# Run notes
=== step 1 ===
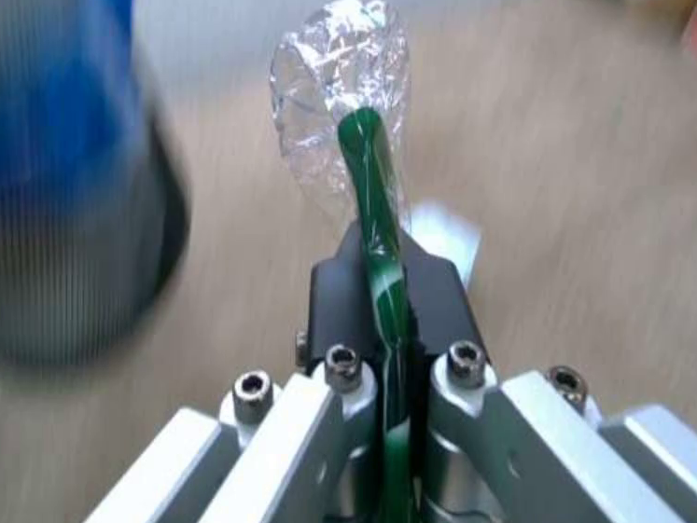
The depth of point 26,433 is 37.7 centimeters.
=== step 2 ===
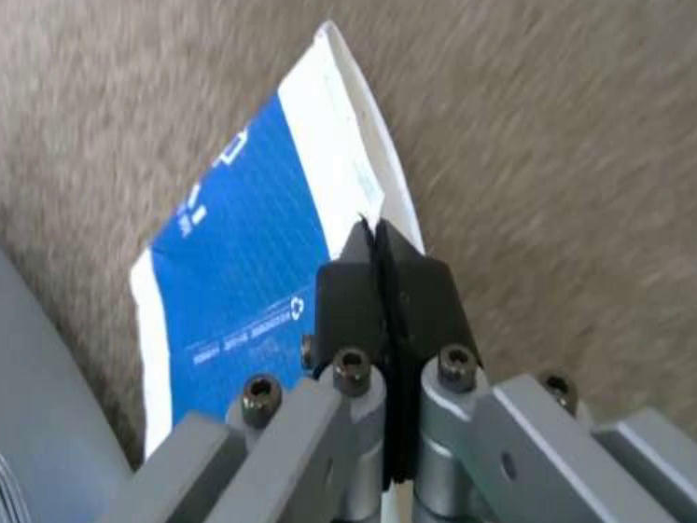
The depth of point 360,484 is 9.3 centimeters.
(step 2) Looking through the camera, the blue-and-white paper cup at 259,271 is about 17.3 centimeters away.
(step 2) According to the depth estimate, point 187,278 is 18.7 centimeters from the camera.
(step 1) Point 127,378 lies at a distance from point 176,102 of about 36.9 centimeters.
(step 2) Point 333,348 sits 10.0 centimeters from the camera.
